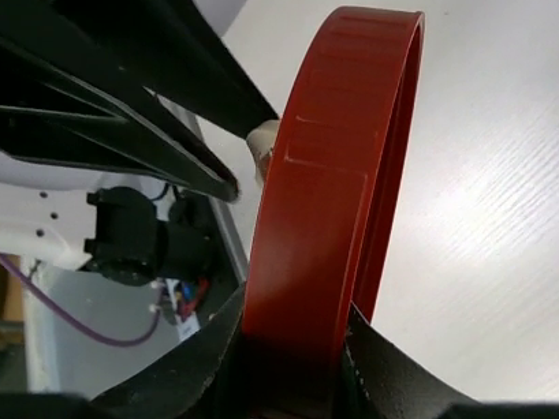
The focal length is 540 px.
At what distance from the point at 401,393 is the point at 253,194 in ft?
1.66

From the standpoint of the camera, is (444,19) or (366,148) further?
(444,19)

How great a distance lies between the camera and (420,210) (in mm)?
407

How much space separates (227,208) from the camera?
0.61 metres

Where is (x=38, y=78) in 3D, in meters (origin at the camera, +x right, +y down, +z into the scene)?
(-0.066, -0.036, 0.149)

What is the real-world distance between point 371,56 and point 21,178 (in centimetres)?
80.5

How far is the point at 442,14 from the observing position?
0.43m

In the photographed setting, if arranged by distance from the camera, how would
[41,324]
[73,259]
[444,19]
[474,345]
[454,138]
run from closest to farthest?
1. [474,345]
2. [454,138]
3. [444,19]
4. [73,259]
5. [41,324]

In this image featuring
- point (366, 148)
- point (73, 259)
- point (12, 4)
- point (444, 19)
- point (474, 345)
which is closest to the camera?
point (366, 148)

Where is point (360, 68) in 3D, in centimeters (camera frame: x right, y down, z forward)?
(1.6, -2.7, 10.3)

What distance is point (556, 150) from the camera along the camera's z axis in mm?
335

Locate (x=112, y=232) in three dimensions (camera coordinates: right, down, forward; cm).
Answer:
(-15.6, 2.2, 51.0)

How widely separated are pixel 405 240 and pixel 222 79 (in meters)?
0.29

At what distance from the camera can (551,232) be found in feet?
1.08

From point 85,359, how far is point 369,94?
0.81m

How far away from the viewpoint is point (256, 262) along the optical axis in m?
0.10

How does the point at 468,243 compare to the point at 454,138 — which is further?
the point at 454,138

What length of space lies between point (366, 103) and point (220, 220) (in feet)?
1.68

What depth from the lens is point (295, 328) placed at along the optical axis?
3.88 inches

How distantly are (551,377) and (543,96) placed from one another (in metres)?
0.18

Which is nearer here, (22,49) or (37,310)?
(22,49)

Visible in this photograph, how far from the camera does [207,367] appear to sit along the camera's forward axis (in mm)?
86

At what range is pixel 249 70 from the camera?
0.63 meters
